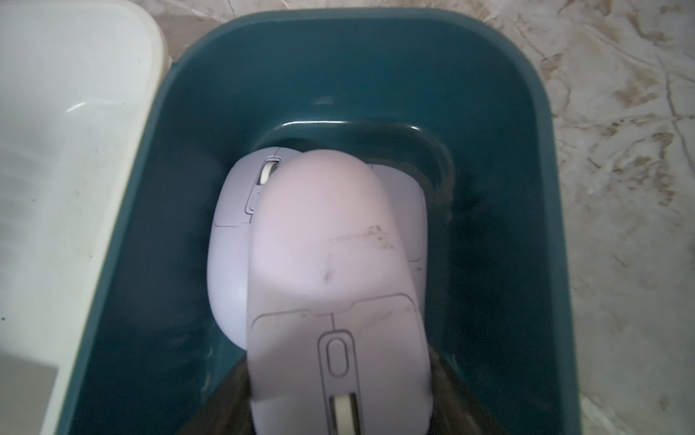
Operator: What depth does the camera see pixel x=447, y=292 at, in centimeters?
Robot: 13.3
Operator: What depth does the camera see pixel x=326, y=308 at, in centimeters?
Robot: 6.9
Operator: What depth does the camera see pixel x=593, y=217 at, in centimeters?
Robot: 13.9
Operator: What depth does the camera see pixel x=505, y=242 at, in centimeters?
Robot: 10.3
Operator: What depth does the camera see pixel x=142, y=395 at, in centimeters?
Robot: 10.5
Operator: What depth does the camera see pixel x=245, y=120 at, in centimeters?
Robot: 14.2
